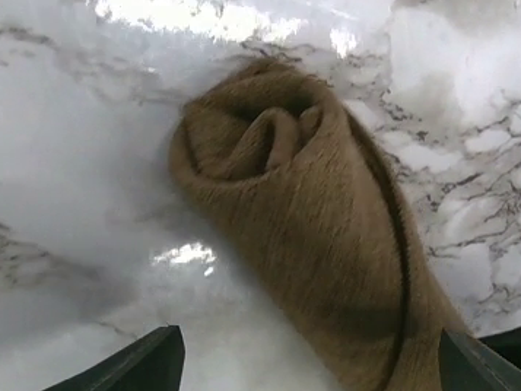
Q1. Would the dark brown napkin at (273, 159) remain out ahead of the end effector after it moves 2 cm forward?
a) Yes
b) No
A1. a

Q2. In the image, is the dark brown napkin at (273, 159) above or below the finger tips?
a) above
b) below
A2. a

